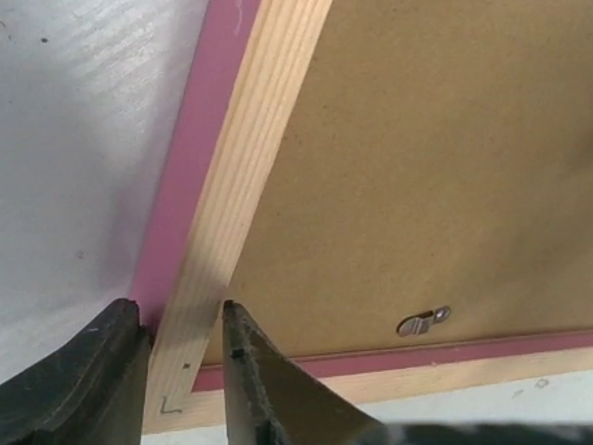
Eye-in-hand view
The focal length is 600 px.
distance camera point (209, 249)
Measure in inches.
5.3 in
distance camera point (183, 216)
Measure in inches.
5.2 in
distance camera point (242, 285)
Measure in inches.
6.4 in
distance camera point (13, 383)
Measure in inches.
3.3 in
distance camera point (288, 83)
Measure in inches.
4.9 in
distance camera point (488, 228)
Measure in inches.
8.2 in
